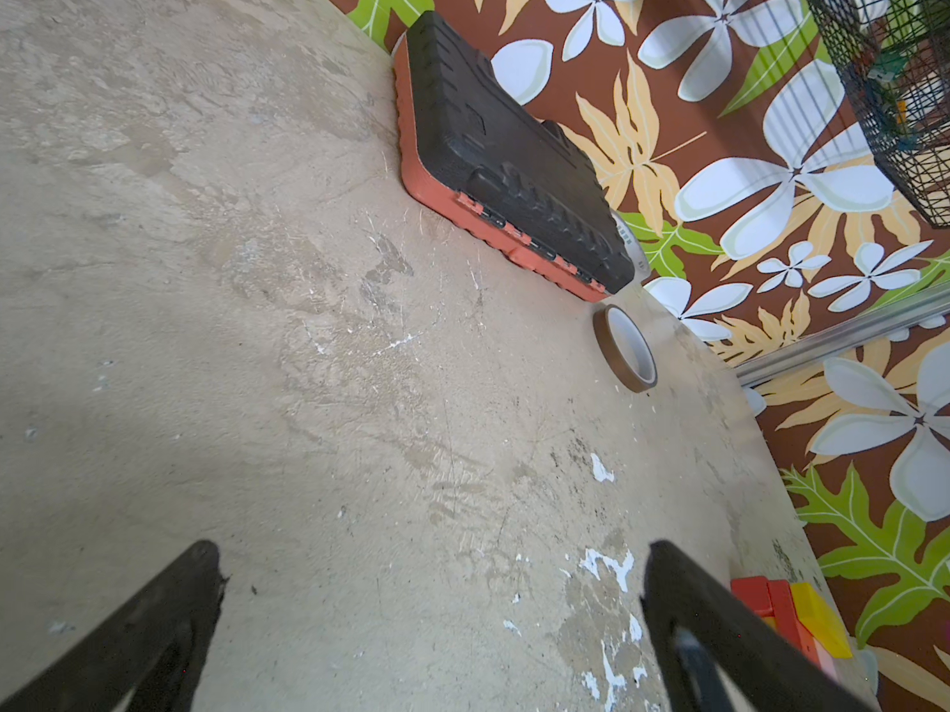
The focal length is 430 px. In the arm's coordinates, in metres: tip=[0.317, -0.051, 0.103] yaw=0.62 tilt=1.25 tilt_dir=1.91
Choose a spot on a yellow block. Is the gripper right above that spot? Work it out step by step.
Yellow block: pixel (816, 614)
Where the gripper would land: (259, 622)
Error right in the image ≈ 0.435 m
Error up in the image ≈ 0.025 m
Image right, in the arm's axes = (cos(yaw), sin(yaw)) = (cos(0.62), sin(0.62)) = (0.814, 0.581)
Image up, in the arm's axes = (-sin(yaw), cos(yaw)) = (-0.581, 0.814)
Move = error right × image right + error up × image up = 0.435 × (0.814, 0.581) + 0.025 × (-0.581, 0.814) = (0.340, 0.273) m
New position = tip + move = (0.317, -0.051) + (0.340, 0.273) = (0.657, 0.222) m
Length of the move = √(0.340² + 0.273²) = 0.436 m
Lined up (within 0.02 m)? 0.436 ≥ 0.02, so no
